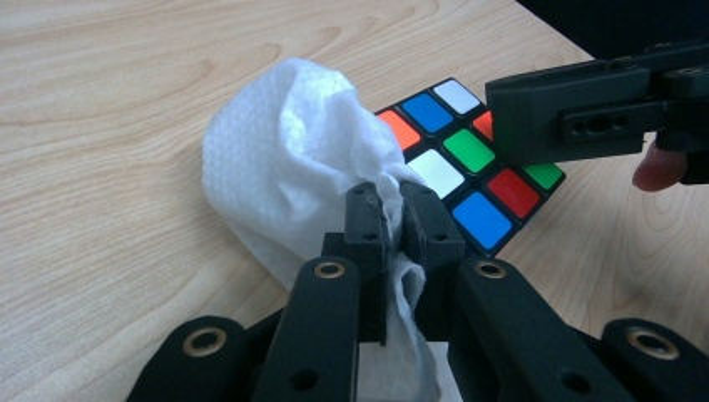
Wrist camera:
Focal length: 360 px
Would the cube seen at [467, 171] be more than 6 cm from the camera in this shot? yep
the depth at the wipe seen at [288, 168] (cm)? 9.4 cm
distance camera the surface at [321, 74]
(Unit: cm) 10.1 cm
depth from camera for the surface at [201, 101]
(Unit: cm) 17.0 cm
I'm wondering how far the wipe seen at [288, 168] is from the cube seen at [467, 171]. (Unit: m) 0.055 m
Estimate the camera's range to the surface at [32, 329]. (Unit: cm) 10.5 cm
